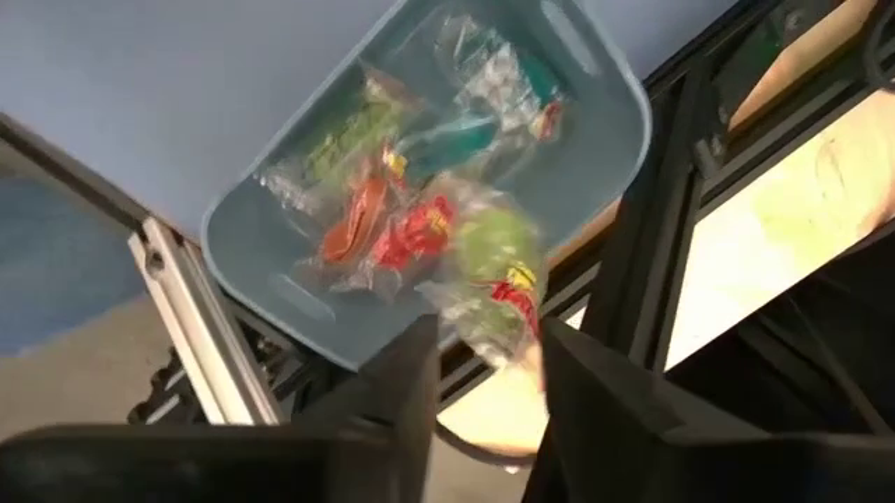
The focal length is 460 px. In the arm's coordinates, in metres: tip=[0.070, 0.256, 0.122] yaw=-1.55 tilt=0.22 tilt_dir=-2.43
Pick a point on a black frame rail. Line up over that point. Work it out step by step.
Black frame rail: at (674, 196)
Where the gripper would land: (496, 331)
Error right in the image ≈ 0.075 m
Error up in the image ≈ 0.009 m
Image right, in the arm's axes = (cos(yaw), sin(yaw)) = (cos(-1.55), sin(-1.55)) = (0.021, -1.000)
Image up, in the arm's axes = (-sin(yaw), cos(yaw)) = (1.000, 0.021)
Move = error right * image right + error up * image up = 0.075 * (0.021, -1.000) + 0.009 * (1.000, 0.021) = (0.011, -0.075) m
Goal = tip + move = (0.070, 0.256) + (0.011, -0.075) = (0.081, 0.181) m
Length of the move = sqrt(0.011^2 + (-0.075)^2) = 0.076 m
Lined up before the move (within 0.02 m)? 0.076 >= 0.02, so no
